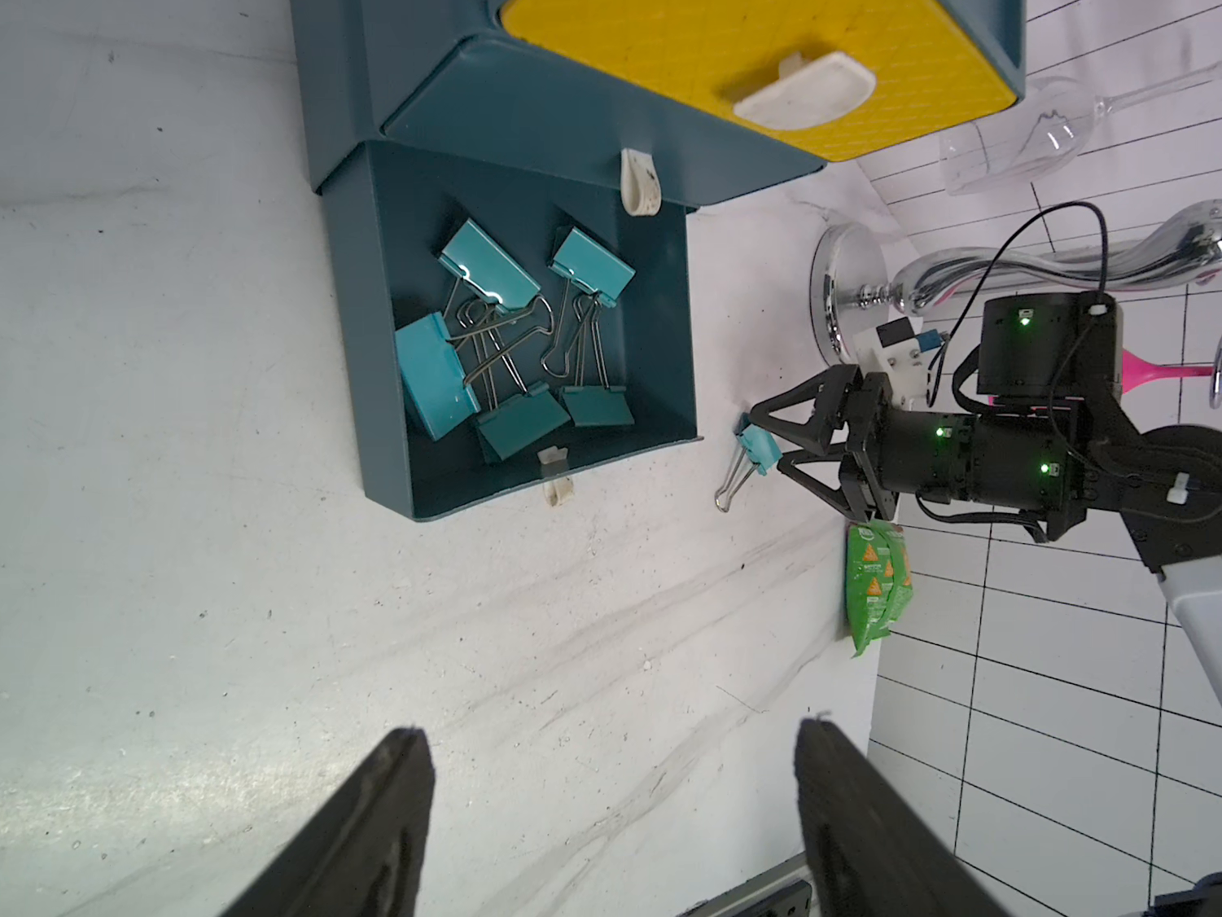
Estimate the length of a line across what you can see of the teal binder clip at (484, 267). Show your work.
Actual size ≈ 5.1 cm
Edge pixels: (452, 237), (526, 306)
Size in pixels = √((526 − 452)² + (306 − 237)²) = 101 px
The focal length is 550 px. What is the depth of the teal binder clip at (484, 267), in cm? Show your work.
Depth = focal length × actual size ÷ size in pixels = 550 × 5.1 ÷ 101 = 27.8 cm
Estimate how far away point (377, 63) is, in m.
0.174
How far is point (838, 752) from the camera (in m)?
0.080
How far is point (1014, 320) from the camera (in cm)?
29.7
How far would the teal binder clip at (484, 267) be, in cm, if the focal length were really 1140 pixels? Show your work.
Depth = focal length × actual size ÷ size in pixels = 1140 × 5.1 ÷ 101 = 57.6 cm
